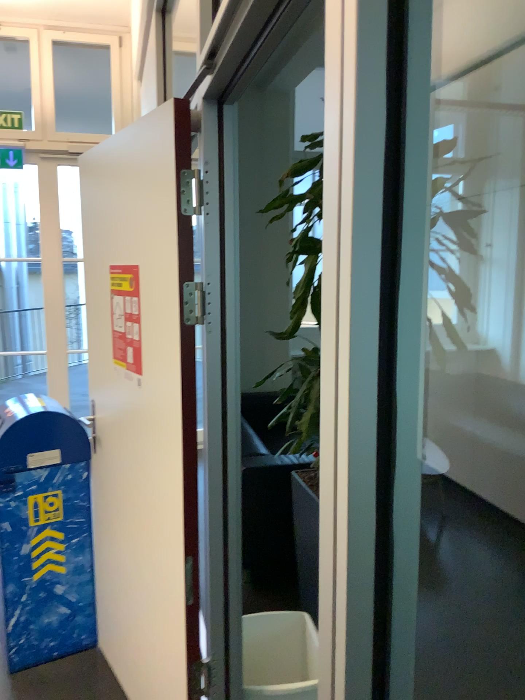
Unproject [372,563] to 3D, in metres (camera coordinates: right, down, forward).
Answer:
(0.12, 0.25, 0.65)

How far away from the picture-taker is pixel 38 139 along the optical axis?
4641 mm

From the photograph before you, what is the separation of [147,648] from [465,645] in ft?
4.81

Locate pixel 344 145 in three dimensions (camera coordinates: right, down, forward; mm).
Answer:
(87, -207, 609)

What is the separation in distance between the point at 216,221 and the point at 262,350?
3.26 meters

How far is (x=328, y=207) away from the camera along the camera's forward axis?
0.67 metres

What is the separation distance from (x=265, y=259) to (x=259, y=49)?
3.66m

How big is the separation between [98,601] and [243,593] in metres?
0.88

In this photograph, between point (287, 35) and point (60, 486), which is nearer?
point (287, 35)

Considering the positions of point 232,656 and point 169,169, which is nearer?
point 169,169

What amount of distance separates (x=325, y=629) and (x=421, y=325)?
0.39 meters

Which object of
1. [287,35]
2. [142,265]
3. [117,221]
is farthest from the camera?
[117,221]

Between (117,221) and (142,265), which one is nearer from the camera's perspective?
(142,265)

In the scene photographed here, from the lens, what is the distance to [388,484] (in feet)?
2.15

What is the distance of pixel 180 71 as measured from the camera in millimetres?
3377

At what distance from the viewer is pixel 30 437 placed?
7.60 ft

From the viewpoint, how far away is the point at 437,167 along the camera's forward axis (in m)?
2.41

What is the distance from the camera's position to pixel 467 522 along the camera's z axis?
3.75 m

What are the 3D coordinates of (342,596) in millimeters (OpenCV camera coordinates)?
(90, 284, 650)

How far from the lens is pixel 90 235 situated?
2.20m

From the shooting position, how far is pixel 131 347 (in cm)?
185

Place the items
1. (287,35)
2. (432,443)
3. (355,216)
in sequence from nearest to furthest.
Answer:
(355,216)
(287,35)
(432,443)

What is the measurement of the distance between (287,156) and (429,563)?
3.00m
